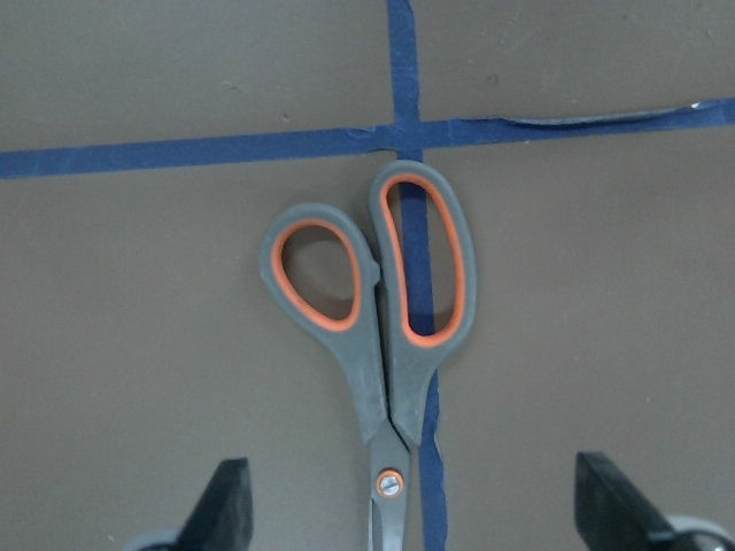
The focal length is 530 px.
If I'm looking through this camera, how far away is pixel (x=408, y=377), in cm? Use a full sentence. As far as I can tell, pixel (x=408, y=377) is 20.2 cm from the camera.
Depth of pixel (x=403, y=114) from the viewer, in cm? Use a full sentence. The distance between the camera and pixel (x=403, y=114) comes out to 20.2 cm.
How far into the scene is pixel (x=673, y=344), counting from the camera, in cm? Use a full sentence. In this image, the depth of pixel (x=673, y=344) is roughly 21.1 cm.
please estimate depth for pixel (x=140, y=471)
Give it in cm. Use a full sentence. Along the camera's viewing axis, pixel (x=140, y=471) is 21.5 cm out.
